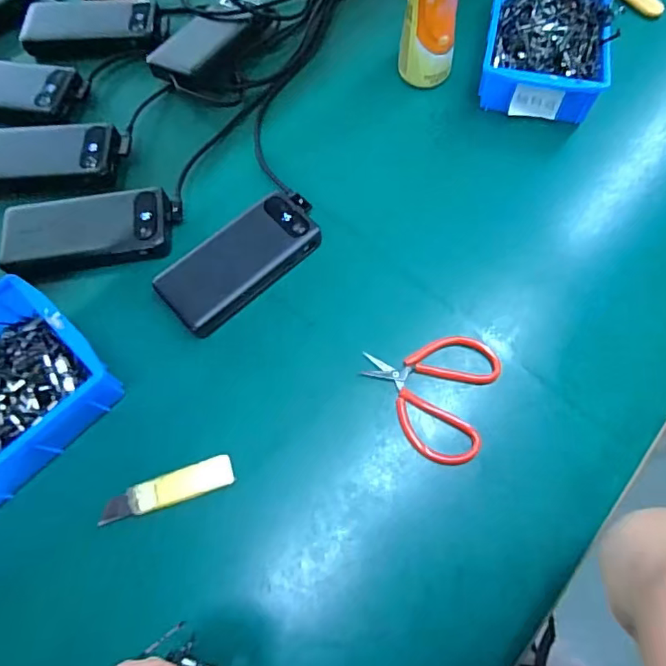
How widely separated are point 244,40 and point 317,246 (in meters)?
0.299

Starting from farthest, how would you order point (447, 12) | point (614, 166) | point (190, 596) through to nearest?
1. point (614, 166)
2. point (447, 12)
3. point (190, 596)

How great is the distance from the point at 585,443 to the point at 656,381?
0.305ft

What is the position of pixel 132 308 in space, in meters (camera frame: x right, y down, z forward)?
(-0.186, -0.024, 0.494)

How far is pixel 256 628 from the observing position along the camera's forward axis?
0.424m

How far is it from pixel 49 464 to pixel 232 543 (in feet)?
0.554

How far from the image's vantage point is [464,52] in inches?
24.08

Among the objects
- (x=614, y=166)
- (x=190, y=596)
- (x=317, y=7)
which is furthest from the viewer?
(x=317, y=7)

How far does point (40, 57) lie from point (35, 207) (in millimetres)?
263

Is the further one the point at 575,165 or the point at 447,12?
the point at 575,165

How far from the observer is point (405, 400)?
0.454 m

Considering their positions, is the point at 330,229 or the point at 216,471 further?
the point at 330,229

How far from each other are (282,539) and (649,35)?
0.762 meters

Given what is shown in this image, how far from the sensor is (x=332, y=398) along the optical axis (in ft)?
1.620

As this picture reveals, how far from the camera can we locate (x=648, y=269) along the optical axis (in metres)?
0.511

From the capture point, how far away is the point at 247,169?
1.844ft

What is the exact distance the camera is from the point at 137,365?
481mm

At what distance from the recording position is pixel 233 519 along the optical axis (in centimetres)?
45.9

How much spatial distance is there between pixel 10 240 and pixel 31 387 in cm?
16.2

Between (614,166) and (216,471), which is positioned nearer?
(216,471)

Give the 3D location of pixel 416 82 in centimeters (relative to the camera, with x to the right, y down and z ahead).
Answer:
(9.9, -29.8, 57.8)

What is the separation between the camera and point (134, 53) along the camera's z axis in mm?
619

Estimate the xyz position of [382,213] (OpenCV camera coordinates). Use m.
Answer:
(0.056, -0.134, 0.557)
